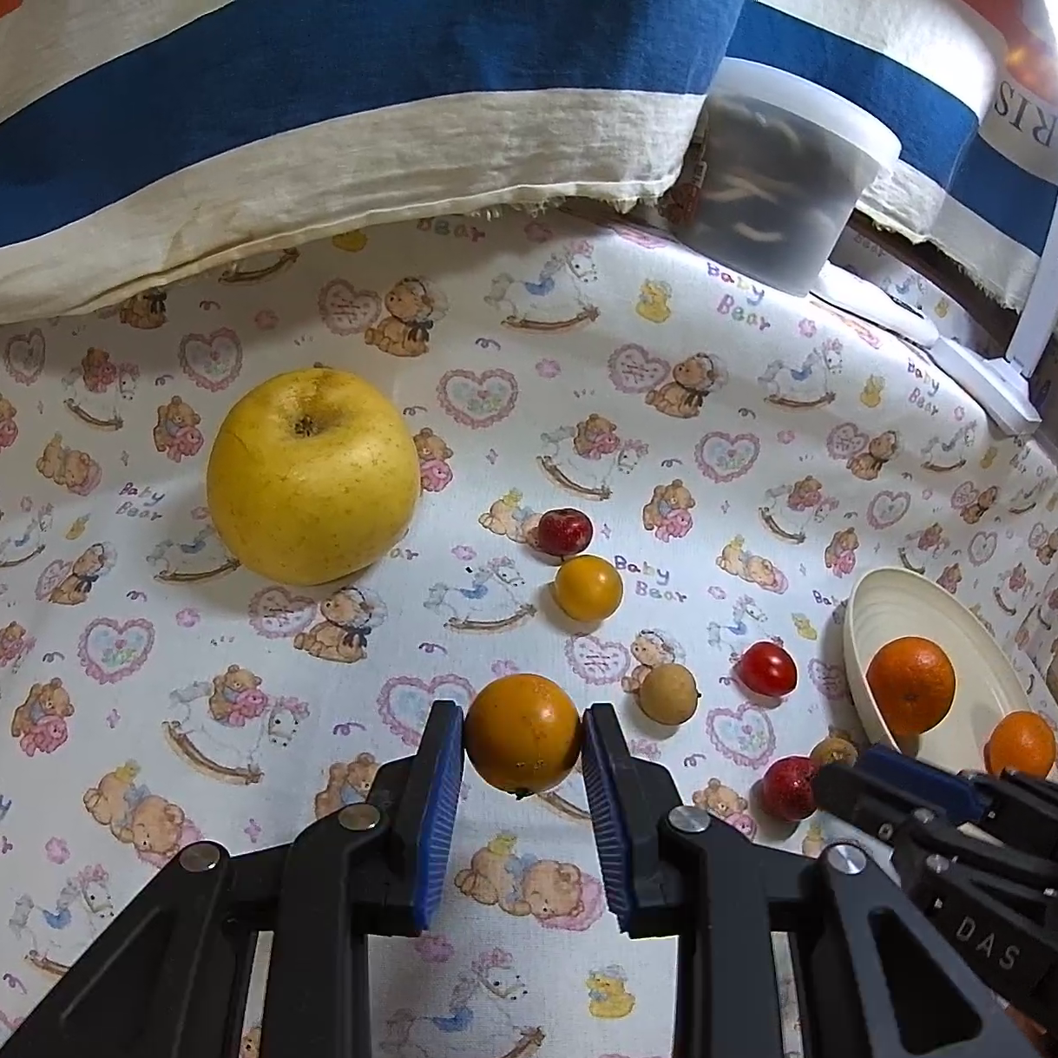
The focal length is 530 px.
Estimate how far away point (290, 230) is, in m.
0.139
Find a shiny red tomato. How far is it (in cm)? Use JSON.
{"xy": [765, 668], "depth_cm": 21.6}
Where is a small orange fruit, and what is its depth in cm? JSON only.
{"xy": [523, 734], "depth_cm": 11.2}
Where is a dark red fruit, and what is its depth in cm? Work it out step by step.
Position in the image: (566, 532)
Endpoints: (536, 524), (590, 541)
Span in the image = √((590 - 536)² + (541 - 524)²) = 57 px
True span ≈ 2.6 cm
Distance from the camera = focal length · true span / span in the image = 530 · 2.6 / 57 = 24.2 cm
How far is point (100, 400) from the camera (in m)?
0.205
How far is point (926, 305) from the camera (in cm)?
27.8
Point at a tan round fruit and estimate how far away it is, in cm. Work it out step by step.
Position in the image: (669, 692)
Endpoints: (653, 720), (686, 669)
Span in the image = √((686 - 653)² + (720 - 669)²) = 61 px
True span ≈ 2.3 cm
Distance from the camera = focal length · true span / span in the image = 530 · 2.3 / 61 = 20.0 cm
